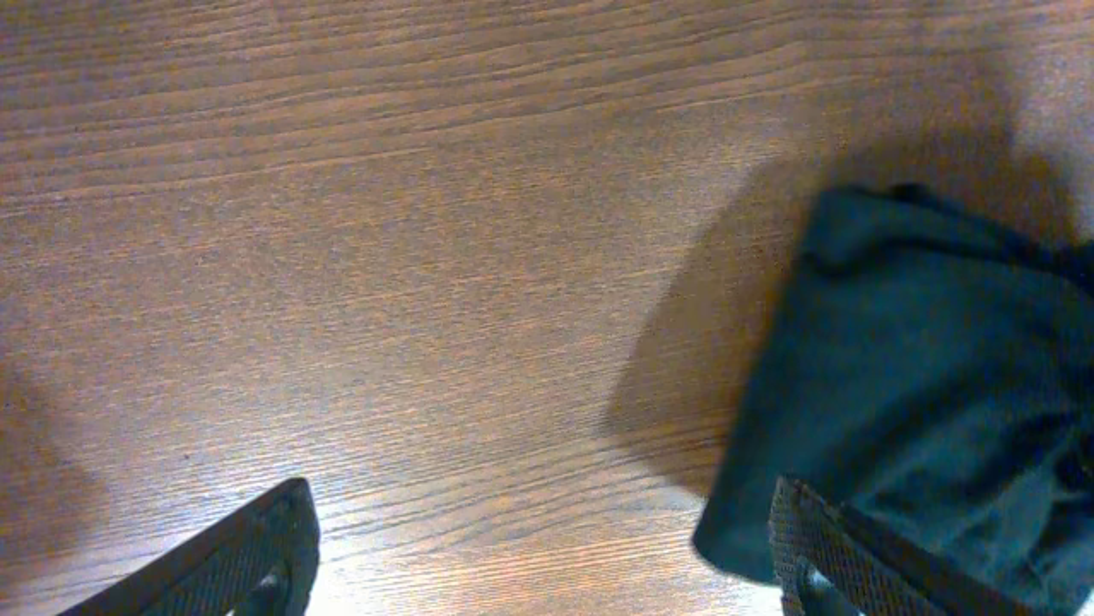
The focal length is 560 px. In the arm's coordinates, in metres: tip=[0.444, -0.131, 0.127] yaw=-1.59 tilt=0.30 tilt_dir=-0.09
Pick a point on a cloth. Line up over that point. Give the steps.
Cloth: at (917, 402)
Going straight down, the gripper lands at: (538, 337)
Error right in the picture ≈ 0.148 m
Error up in the picture ≈ -0.020 m
Picture right, in the arm's axes = (cos(yaw), sin(yaw)) = (cos(-1.59), sin(-1.59)) = (-0.019, -1.000)
Picture up, in the arm's axes = (-sin(yaw), cos(yaw)) = (1.000, -0.019)
Move = error right * picture right + error up * picture up = 0.148 * (-0.019, -1.000) + (-0.020) * (1.000, -0.019) = (-0.023, -0.148) m
New position = tip + move = (0.444, -0.131) + (-0.023, -0.148) = (0.421, -0.279) m
Length of the move = sqrt((-0.023)^2 + (-0.148)^2) = 0.150 m
Lined up already (within 0.02 m)? 0.150 >= 0.02, so no
